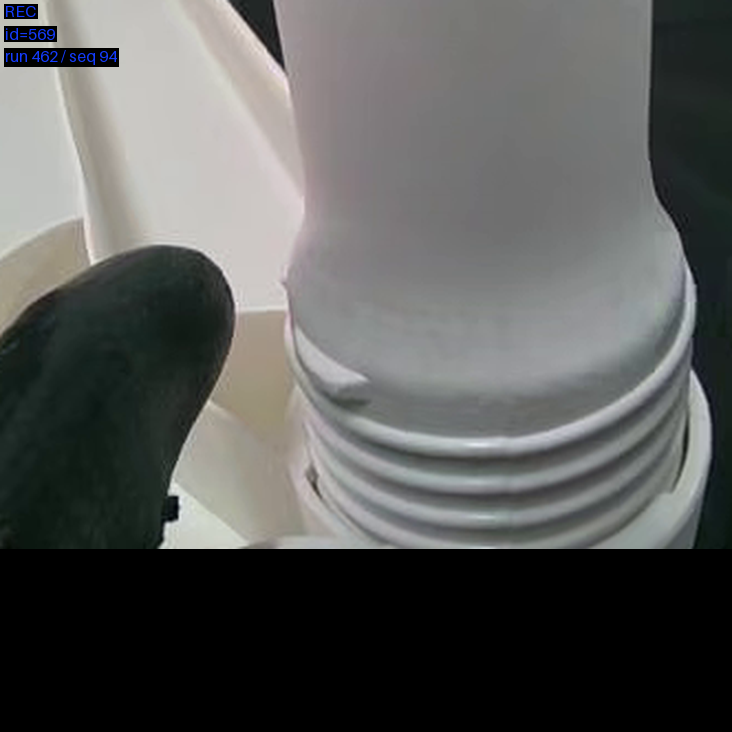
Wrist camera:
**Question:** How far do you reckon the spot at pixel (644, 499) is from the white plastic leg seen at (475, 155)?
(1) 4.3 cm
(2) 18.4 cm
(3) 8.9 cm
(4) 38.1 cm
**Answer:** 1

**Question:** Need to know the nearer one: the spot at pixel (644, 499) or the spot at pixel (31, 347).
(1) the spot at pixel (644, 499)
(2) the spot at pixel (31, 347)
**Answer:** 2

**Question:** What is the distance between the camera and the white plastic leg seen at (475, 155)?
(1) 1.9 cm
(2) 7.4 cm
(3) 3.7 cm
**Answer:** 2

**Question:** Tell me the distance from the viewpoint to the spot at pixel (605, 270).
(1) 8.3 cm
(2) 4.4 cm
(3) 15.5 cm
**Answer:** 1

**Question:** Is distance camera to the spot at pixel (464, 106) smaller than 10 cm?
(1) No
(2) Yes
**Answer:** 2

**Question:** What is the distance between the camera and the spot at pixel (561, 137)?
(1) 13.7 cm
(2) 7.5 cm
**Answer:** 2

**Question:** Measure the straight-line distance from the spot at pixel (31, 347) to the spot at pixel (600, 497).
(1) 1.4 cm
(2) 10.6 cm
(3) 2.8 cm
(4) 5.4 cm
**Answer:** 4

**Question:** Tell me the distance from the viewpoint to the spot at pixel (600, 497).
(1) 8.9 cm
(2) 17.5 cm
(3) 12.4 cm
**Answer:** 1

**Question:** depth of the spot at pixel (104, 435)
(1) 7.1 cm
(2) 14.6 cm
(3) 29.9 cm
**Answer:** 1

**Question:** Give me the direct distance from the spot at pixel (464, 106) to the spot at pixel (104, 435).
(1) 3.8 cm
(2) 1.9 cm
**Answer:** 1

